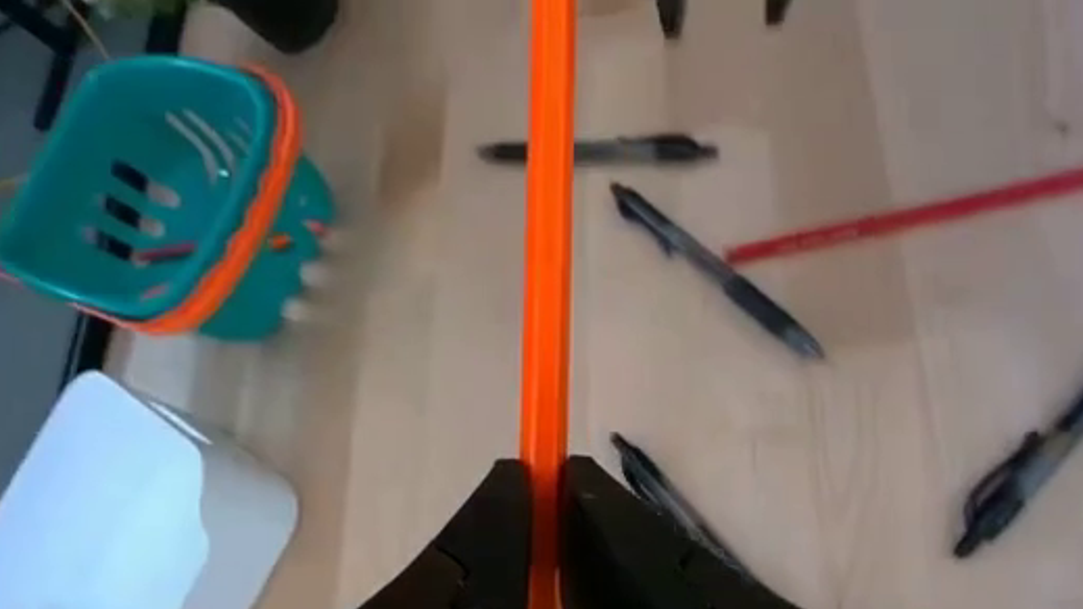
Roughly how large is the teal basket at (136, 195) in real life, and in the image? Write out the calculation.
True size ≈ 16.1 cm
Opposite edges: (126, 322), (230, 67)
Size in pixels = √((230 - 126)² + (322 - 67)²) = 275 px
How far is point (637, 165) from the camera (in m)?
0.363
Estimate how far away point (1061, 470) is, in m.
0.243
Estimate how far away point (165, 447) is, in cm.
44.3
